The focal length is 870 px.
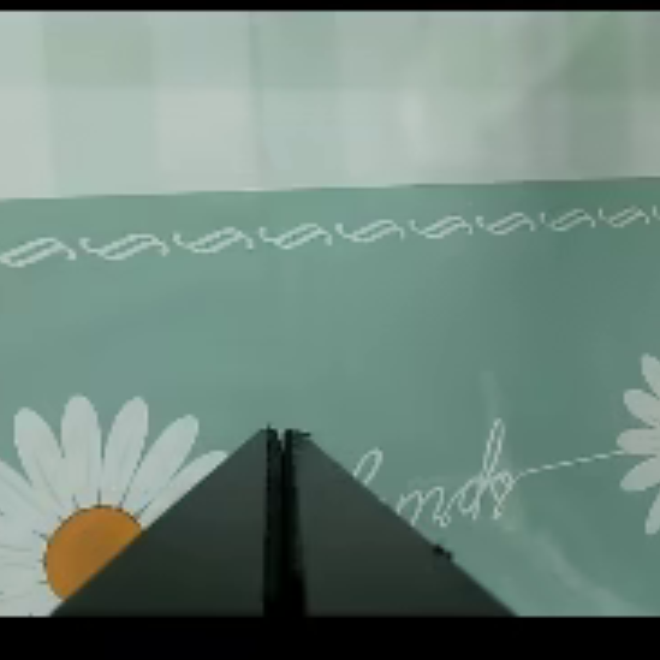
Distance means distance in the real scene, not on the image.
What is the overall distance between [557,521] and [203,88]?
0.823 feet

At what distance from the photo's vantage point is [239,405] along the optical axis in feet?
1.101

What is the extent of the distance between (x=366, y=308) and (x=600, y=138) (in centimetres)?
14.8

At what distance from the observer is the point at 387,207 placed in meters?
0.362

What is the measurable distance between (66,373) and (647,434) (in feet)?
0.925

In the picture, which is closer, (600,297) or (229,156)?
(229,156)

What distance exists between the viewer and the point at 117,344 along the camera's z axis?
1.028 ft

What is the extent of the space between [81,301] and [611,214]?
0.252 meters

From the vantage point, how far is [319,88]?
0.346 m

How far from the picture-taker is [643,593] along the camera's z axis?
434 mm

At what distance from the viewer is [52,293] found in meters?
0.302

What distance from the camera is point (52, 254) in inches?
11.89

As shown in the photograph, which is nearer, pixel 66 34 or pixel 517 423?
pixel 66 34

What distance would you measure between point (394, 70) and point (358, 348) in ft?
0.382

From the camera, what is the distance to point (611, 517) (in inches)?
16.66

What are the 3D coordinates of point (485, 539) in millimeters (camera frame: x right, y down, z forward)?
(69, 93, 390)

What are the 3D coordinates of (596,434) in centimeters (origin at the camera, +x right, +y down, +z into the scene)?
(12.7, 5.0, 41.7)

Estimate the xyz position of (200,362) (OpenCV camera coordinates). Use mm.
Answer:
(-49, 12, 328)

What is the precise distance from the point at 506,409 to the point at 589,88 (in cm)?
15.5

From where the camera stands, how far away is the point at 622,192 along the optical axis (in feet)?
1.378
